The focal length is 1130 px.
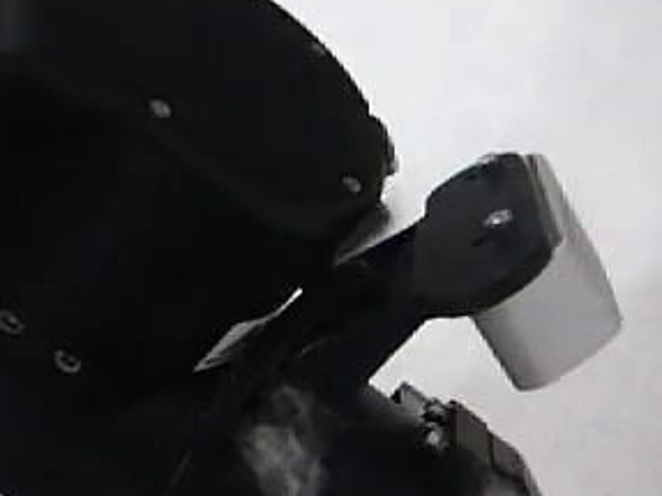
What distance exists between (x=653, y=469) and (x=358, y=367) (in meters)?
0.16

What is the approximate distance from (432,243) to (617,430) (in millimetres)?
173

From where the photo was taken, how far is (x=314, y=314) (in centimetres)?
20.7

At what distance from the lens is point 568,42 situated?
1.428 feet

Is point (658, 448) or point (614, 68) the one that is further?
point (614, 68)

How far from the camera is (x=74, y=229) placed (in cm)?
18.6

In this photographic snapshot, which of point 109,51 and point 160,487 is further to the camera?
point 160,487

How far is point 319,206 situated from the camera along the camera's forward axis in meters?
0.19

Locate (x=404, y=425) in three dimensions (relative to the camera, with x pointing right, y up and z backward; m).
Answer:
(0.014, -0.034, -0.215)

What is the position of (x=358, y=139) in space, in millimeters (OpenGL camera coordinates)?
(5, 19, -203)

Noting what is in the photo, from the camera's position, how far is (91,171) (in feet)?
0.59

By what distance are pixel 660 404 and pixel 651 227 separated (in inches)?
2.53

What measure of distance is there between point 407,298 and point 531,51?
26.5 cm

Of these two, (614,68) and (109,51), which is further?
(614,68)

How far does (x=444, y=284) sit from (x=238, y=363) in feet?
0.14

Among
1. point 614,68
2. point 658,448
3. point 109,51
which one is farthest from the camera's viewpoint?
point 614,68

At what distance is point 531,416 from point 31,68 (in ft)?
0.78

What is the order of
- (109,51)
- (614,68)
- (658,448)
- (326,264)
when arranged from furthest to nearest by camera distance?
1. (614,68)
2. (658,448)
3. (326,264)
4. (109,51)

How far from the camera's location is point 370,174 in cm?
20.0

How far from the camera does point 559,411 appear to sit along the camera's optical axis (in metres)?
0.36

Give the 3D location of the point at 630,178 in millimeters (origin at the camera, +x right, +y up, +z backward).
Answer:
(104, 24, -385)

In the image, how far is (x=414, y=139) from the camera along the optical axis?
46.3 centimetres

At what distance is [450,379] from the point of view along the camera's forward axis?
0.39 meters
